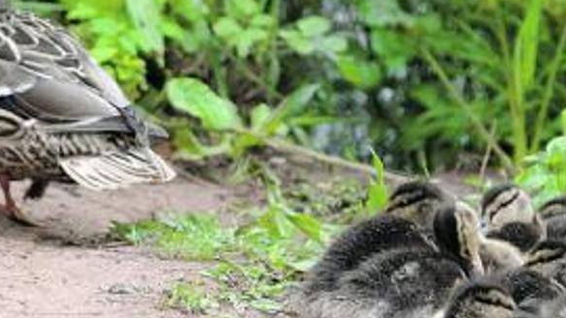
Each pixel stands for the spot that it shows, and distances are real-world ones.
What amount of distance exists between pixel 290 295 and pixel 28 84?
2.77 metres

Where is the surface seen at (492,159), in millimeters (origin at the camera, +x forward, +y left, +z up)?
(21043, -1143, 0)

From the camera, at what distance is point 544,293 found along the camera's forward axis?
39.5ft

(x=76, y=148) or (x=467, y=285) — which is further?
(x=76, y=148)

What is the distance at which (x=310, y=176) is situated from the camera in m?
20.1

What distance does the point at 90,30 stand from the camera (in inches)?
759

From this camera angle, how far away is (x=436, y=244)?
1313 centimetres

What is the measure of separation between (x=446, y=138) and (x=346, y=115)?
80 centimetres

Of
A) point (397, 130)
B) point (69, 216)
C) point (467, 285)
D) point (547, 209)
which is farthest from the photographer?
point (397, 130)

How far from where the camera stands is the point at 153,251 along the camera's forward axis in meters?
15.5

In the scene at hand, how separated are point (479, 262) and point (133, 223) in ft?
12.7

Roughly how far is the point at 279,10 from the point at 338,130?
847 millimetres

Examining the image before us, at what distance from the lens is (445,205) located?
13.3 meters

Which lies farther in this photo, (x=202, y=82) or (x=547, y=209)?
(x=202, y=82)

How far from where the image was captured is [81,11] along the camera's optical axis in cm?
1896

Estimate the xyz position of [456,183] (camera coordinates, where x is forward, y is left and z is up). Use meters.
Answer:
(20.18, -0.90, -0.13)

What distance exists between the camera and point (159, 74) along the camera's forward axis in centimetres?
2033

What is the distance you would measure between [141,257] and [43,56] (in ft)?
4.64

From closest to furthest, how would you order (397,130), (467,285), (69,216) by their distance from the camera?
(467,285) < (69,216) < (397,130)

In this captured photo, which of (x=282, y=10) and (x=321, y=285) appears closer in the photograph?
(x=321, y=285)

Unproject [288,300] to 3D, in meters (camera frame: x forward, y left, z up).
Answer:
(13.70, -0.02, -0.50)

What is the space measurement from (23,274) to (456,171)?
22.8ft

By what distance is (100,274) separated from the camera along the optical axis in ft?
47.2
